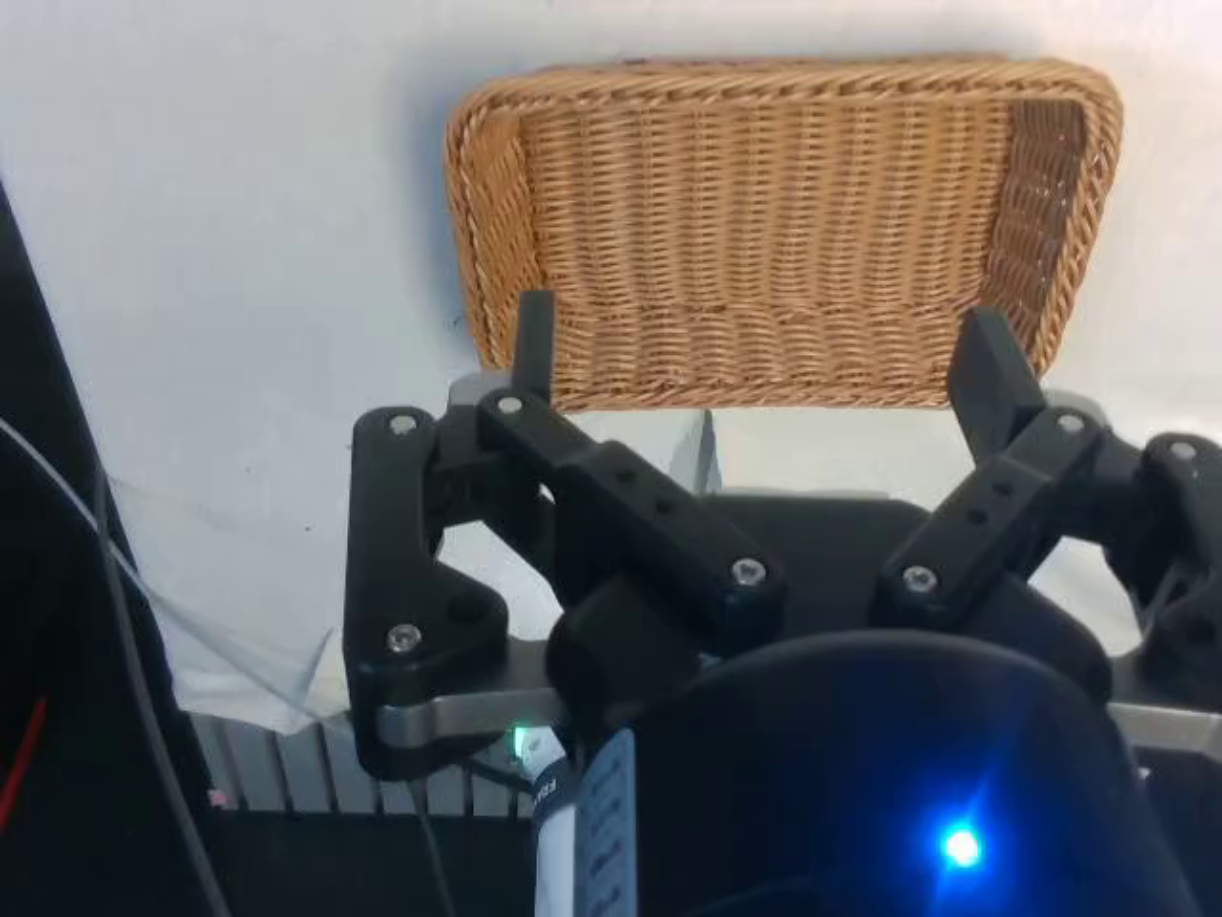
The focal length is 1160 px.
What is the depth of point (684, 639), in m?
0.137
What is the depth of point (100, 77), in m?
0.555
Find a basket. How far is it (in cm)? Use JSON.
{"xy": [783, 220], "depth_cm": 59.5}
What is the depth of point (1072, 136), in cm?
51.9
